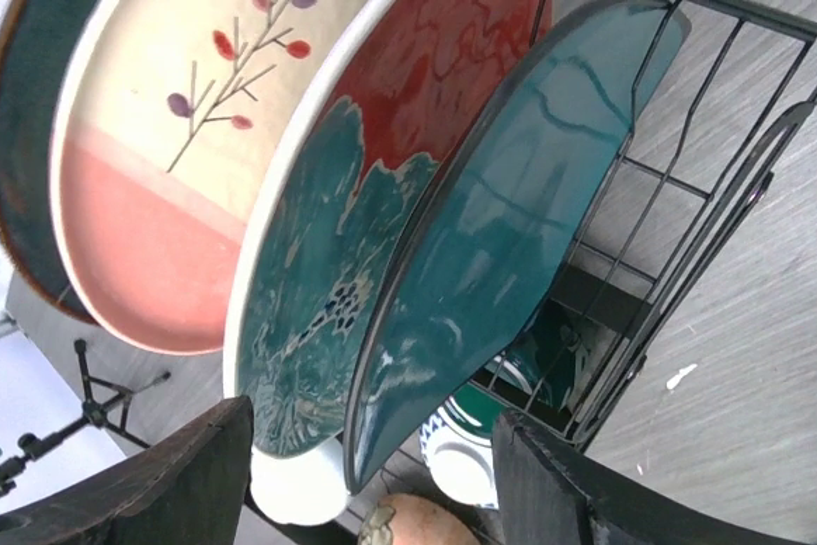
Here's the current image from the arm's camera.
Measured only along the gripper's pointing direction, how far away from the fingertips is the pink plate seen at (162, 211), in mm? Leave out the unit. 110
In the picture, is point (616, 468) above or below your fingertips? below
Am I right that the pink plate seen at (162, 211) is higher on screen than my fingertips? yes
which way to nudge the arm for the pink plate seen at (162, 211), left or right left
